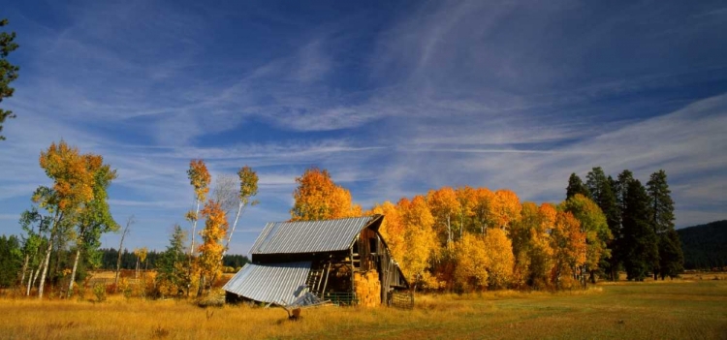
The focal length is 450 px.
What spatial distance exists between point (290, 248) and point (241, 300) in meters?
5.26

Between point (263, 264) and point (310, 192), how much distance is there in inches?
732

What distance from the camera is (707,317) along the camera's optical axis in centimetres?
2436

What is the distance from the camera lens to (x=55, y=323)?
1841cm

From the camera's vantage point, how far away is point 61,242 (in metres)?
37.8

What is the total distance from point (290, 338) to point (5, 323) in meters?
11.4

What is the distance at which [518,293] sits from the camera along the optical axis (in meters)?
50.8

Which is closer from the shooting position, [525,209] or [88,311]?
[88,311]

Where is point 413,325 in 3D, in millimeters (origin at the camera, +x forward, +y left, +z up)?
(21984, -2446, -7646)

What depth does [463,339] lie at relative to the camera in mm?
16953

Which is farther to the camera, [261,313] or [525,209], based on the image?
[525,209]

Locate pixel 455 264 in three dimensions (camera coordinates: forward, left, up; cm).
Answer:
(5478, -1118, -1160)

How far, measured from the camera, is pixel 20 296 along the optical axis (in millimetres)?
34906

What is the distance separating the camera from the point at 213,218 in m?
39.9

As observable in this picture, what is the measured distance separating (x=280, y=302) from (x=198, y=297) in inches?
428

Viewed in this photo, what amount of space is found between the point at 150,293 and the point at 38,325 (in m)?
26.0

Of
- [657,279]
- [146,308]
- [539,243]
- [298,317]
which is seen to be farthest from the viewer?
[657,279]

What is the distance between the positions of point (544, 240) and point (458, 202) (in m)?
11.7

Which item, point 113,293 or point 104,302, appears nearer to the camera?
point 104,302

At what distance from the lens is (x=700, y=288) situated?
169 feet

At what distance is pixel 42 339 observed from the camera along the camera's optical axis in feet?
45.0

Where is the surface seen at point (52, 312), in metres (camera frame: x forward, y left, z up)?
(22.86, 15.83, -7.26)

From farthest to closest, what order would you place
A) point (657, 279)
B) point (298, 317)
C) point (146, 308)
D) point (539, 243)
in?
point (657, 279), point (539, 243), point (146, 308), point (298, 317)
